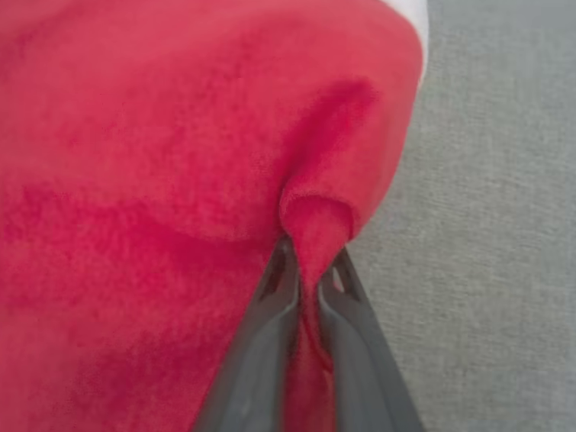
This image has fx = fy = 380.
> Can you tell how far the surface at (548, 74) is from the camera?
approximately 15.6 cm
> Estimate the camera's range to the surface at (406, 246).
approximately 13.2 cm
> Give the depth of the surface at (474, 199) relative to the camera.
approximately 13.7 cm
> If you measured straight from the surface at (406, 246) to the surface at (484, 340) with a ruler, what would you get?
approximately 4.2 cm
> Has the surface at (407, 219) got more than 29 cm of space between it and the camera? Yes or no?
no
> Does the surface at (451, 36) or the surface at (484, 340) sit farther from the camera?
the surface at (451, 36)
